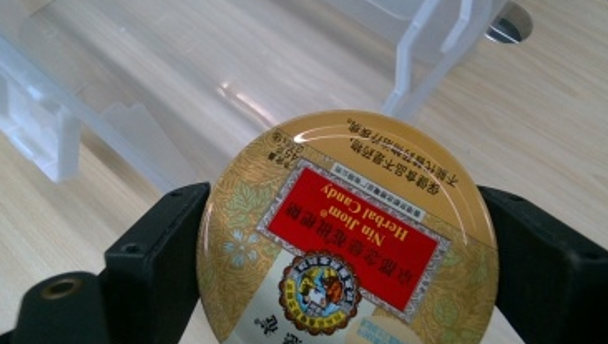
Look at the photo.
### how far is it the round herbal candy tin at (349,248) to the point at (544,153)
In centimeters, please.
Close to 24.8 cm.

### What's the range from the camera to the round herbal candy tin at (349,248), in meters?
Close to 0.078 m.

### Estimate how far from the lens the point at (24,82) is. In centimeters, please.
About 15.8 cm.

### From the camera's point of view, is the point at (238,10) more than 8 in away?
yes

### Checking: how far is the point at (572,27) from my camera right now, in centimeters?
Somewhere near 30.6 cm.

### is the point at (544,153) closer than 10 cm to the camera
no

